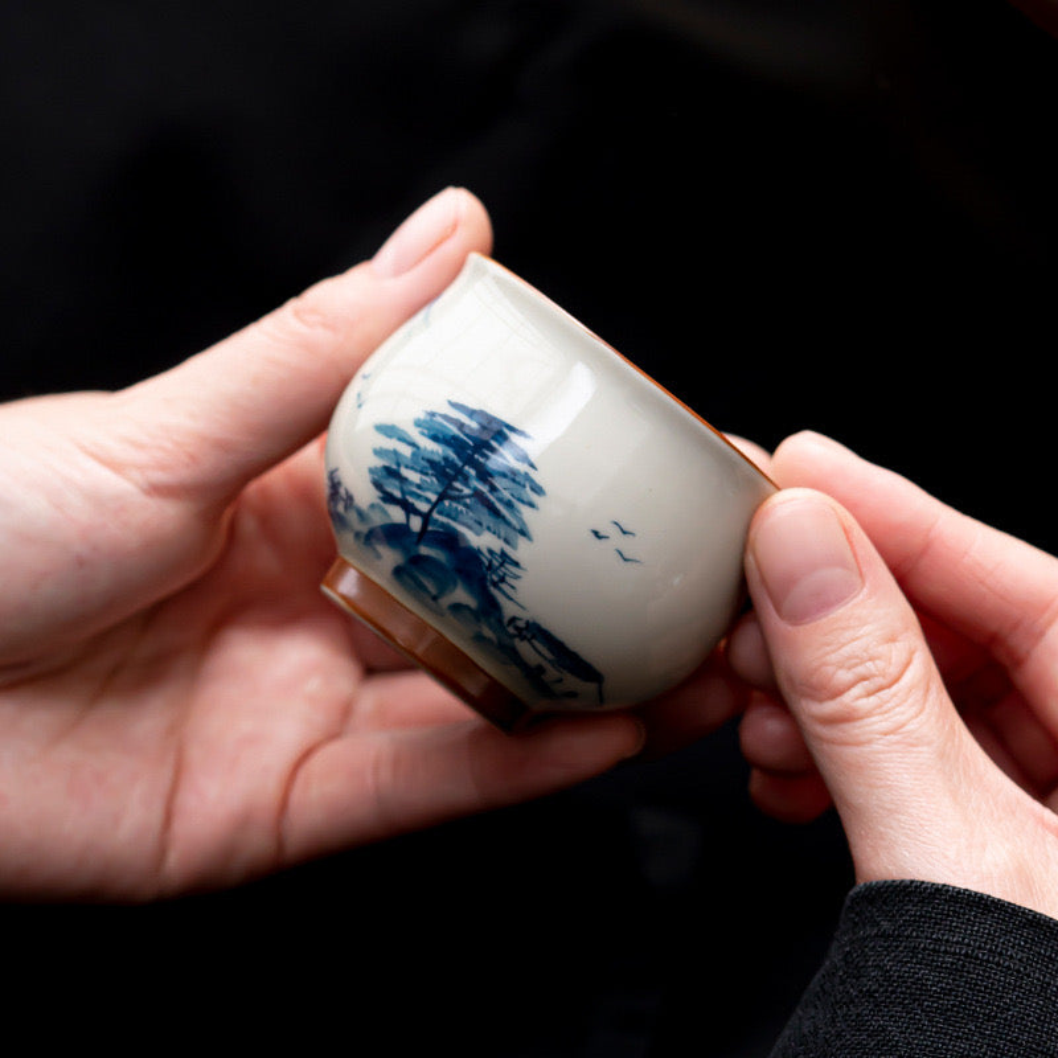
(1) Is it point x=351, y=807 or point x=497, y=538 that's farther from the camera?
Solution: Point x=351, y=807 sits farther back.
(2) Camera-to-cup rim at pixel x=610, y=348 range? Use cm.
Solution: The cup rim at pixel x=610, y=348 sits about 21.5cm away.
(3) Which is at less depth: point x=852, y=143 or the white porcelain cup at pixel x=533, y=508?
Solution: The white porcelain cup at pixel x=533, y=508 is nearer the lens.
